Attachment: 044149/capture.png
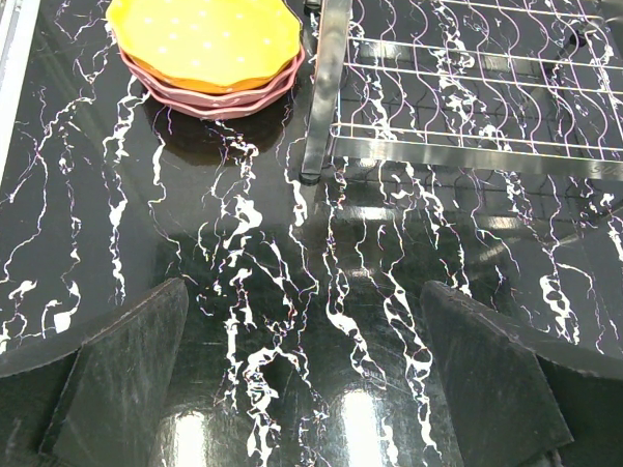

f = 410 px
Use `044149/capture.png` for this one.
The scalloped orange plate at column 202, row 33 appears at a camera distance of 43.2 cm.
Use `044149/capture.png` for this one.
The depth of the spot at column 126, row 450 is 9.8 cm.
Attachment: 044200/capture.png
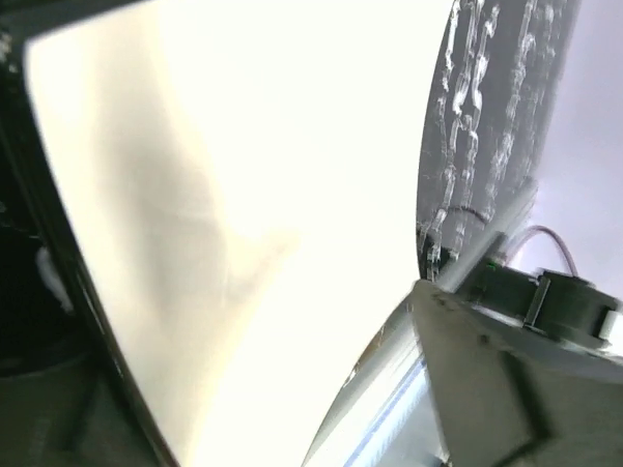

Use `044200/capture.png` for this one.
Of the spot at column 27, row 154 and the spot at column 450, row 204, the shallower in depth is the spot at column 27, row 154.
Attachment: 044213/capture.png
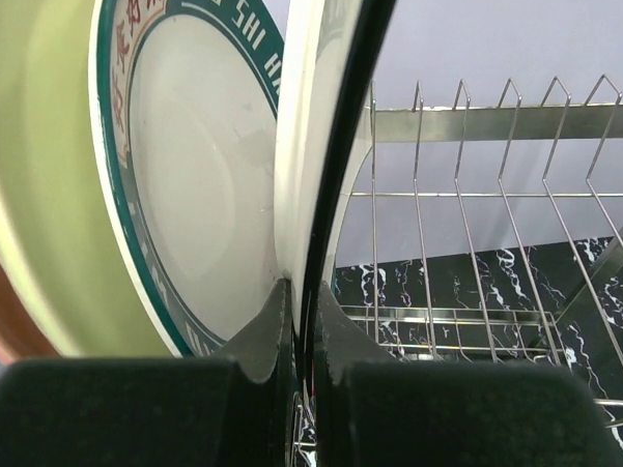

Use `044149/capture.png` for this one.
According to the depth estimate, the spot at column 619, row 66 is 54.9 cm from the camera.
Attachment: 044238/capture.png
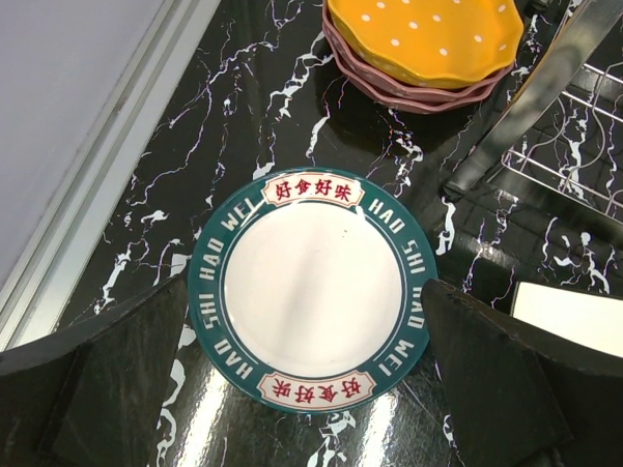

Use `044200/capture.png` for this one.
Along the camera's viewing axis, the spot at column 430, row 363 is 13.0 cm out.
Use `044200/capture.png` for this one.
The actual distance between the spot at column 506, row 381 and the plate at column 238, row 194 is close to 11.1 cm.
